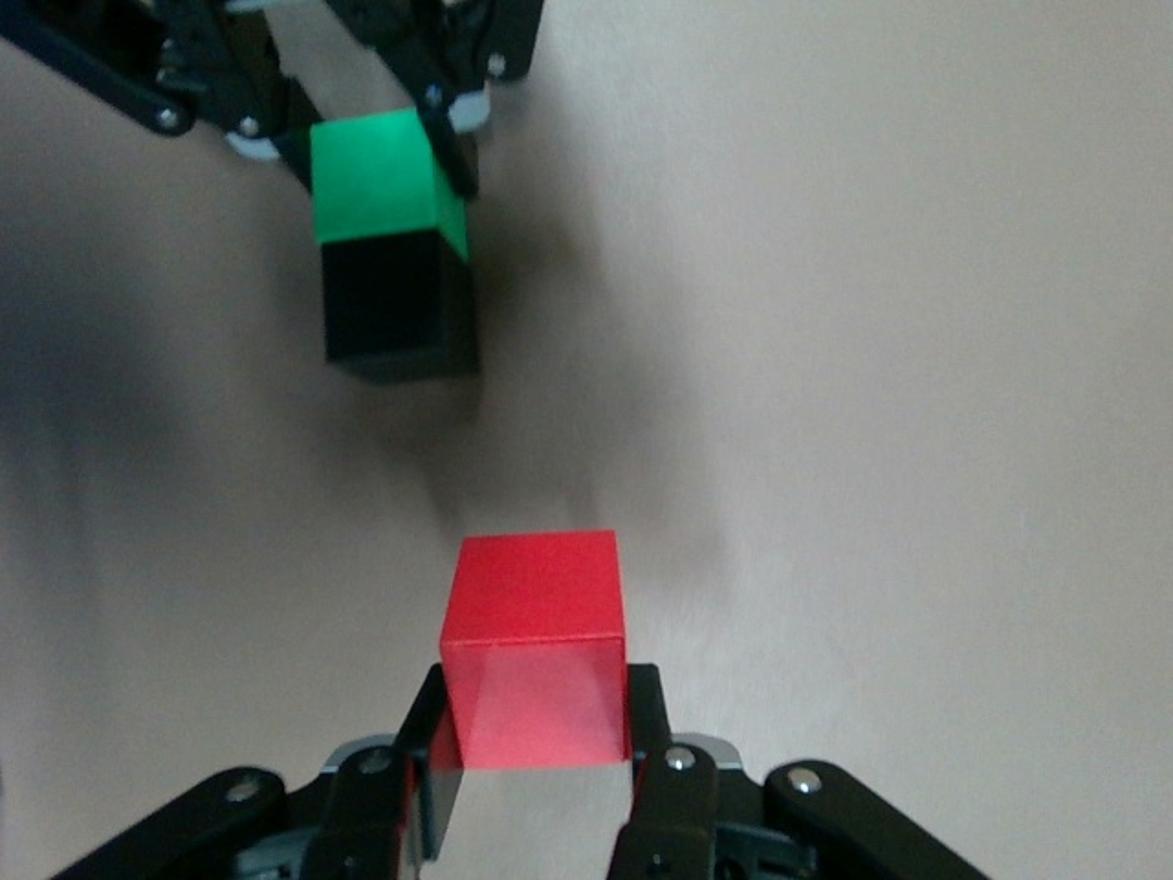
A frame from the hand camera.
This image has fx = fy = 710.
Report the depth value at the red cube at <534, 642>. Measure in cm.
12.7 centimetres

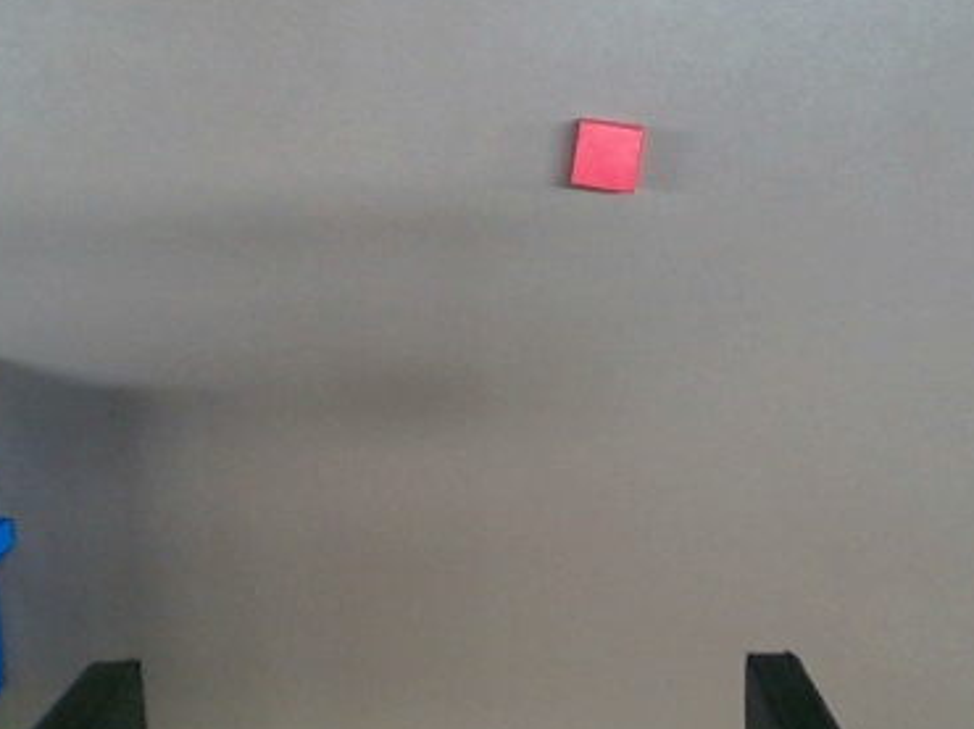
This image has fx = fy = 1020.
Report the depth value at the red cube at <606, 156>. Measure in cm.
55.2 centimetres

